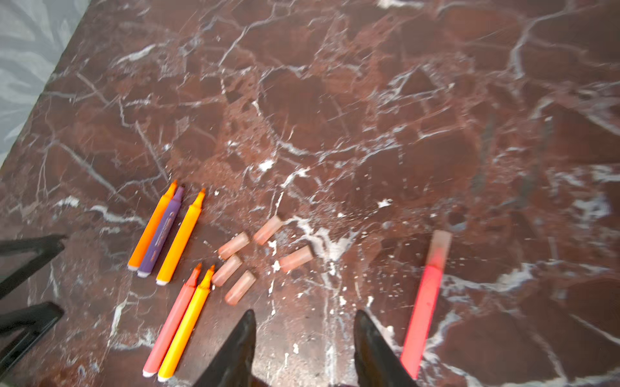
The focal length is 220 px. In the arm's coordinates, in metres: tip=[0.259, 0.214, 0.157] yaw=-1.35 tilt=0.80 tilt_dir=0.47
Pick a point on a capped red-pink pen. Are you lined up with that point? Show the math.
Capped red-pink pen: pixel (426, 302)
Where the gripper would land, going straight down: (333, 288)
Error right in the picture ≈ 0.087 m
Error up in the picture ≈ -0.008 m
Picture right, in the arm's axes = (cos(yaw), sin(yaw)) = (cos(-1.35), sin(-1.35)) = (0.219, -0.976)
Picture up, in the arm's axes = (-sin(yaw), cos(yaw)) = (0.976, 0.219)
Move = error right * picture right + error up * picture up = 0.087 * (0.219, -0.976) + (-0.008) * (0.976, 0.219) = (0.011, -0.087) m
New position = tip + move = (0.259, 0.214) + (0.011, -0.087) = (0.270, 0.127) m
Length of the move = sqrt(0.011^2 + (-0.087)^2) = 0.088 m
Lined up (within 0.02 m)? 0.088 >= 0.02, so no
